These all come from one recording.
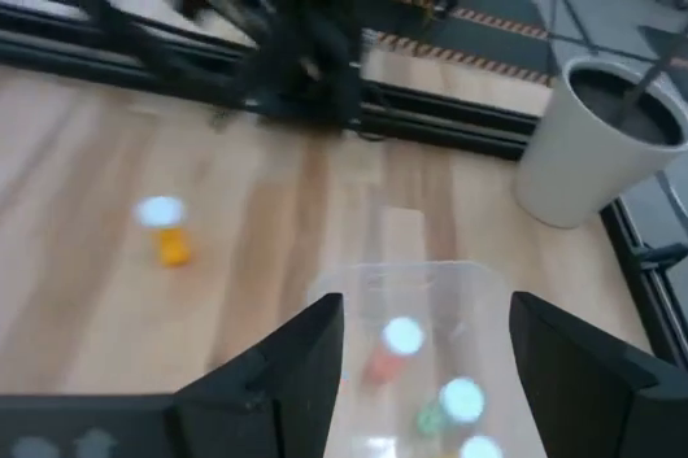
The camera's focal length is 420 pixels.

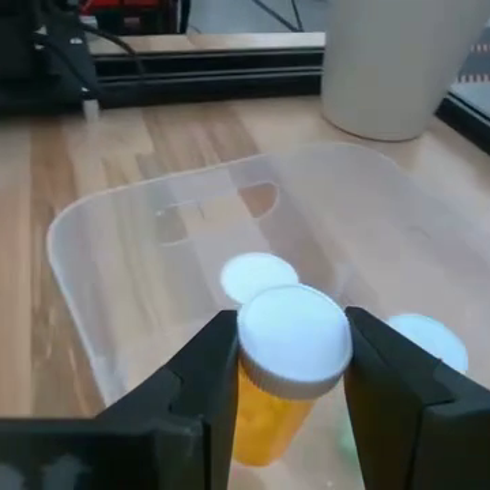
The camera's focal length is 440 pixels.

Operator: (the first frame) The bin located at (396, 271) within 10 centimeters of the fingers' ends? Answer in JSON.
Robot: {"value": false}
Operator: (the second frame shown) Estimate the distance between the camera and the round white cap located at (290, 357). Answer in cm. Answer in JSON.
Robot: {"value_cm": 9}
